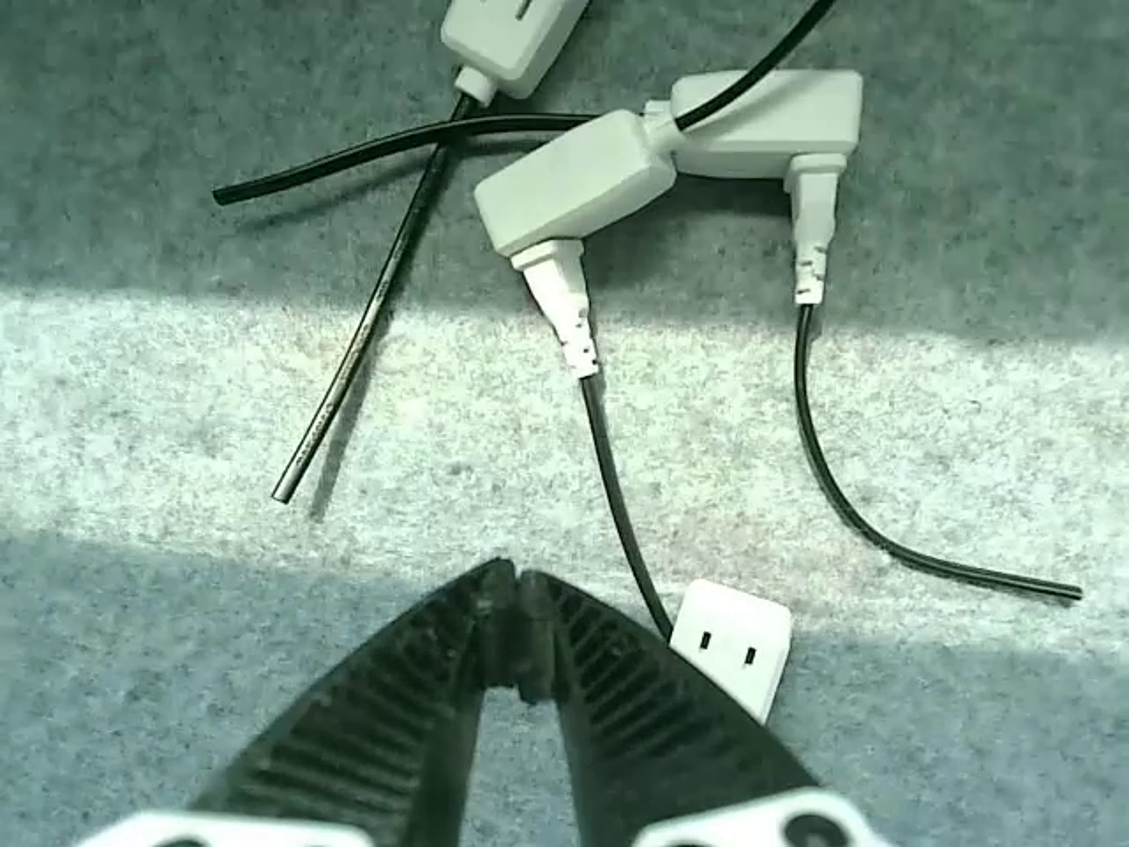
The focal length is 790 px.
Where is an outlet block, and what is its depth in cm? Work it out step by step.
Pixel: (732, 644)
Edge pixels: (673, 631), (784, 667)
Span in pixels = √((784 - 673)² + (667 - 631)²) = 117 px
Actual span ≈ 3.2 cm
Depth = focal length · actual span / span in pixels = 790 · 3.2 / 117 = 21.6 cm
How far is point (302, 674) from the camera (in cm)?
24.8
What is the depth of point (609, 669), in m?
0.101
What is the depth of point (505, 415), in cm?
24.1
